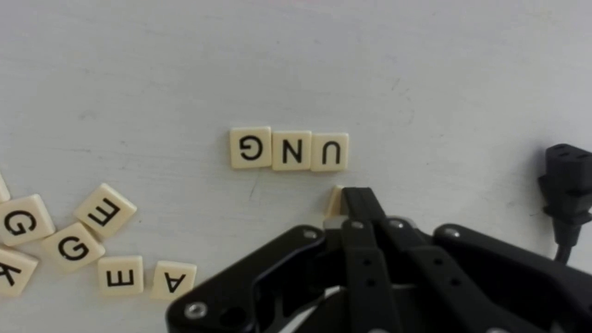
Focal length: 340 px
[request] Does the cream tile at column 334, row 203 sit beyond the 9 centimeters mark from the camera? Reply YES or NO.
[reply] YES
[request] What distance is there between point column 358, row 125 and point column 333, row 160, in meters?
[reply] 0.02 meters
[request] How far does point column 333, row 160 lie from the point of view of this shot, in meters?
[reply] 0.17 meters
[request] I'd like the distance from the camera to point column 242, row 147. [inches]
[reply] 6 inches
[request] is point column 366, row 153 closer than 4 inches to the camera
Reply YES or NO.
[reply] NO
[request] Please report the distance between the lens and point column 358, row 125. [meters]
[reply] 0.17 meters
